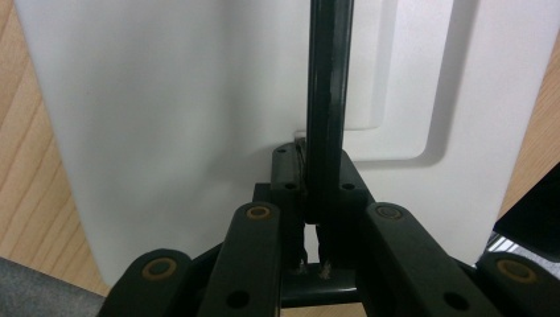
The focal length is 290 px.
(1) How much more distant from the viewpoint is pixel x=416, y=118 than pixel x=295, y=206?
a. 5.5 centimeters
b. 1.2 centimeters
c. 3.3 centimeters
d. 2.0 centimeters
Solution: c.
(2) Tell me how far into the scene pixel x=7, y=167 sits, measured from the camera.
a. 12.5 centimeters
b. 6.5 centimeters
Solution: a.
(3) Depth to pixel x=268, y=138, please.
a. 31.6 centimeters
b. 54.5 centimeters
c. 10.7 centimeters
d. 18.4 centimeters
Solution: c.
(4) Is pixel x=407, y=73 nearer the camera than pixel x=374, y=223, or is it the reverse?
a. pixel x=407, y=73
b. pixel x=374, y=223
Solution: b.
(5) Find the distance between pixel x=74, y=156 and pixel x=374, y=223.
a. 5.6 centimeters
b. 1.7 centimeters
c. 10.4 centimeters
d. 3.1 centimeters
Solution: c.
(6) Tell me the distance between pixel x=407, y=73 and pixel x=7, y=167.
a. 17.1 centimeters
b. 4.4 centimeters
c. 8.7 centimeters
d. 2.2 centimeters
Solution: a.
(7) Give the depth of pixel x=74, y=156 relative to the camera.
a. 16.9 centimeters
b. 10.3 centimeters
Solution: b.
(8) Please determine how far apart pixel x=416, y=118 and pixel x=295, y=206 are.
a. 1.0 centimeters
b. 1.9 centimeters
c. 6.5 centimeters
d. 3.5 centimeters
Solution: c.
